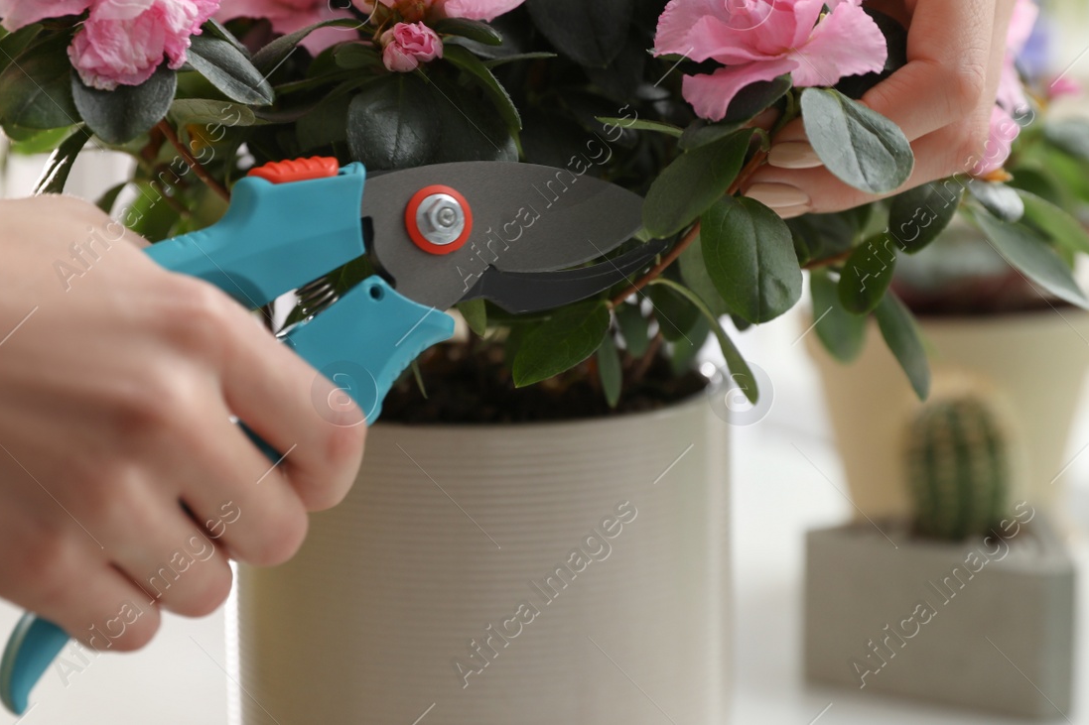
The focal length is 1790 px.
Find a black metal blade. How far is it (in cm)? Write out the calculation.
Location: (499, 225)
Edge pixels: (372, 238), (638, 209)
Span in the image = sqrt((638 - 372)**2 + (238 - 209)**2) = 268 px
True span ~ 7.2 cm
Distance from the camera = focal length * true span / span in the image = 1790 * 7.2 / 268 = 48.1 cm
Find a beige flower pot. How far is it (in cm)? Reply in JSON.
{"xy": [963, 365], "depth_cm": 84.0}
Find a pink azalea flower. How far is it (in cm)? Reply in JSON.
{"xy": [772, 19], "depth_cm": 47.0}
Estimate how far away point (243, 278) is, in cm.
45.1
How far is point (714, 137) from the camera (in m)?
0.467
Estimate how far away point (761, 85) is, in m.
0.476
